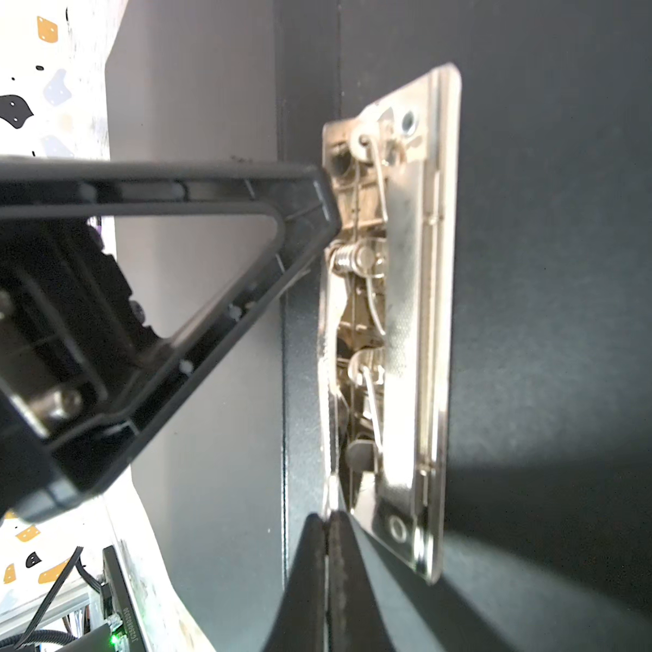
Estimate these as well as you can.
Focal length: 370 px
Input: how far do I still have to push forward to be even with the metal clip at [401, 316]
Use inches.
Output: approx. 0.6 inches
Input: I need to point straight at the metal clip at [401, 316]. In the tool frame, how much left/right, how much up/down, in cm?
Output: 1.8 centimeters right and 5.1 centimeters up
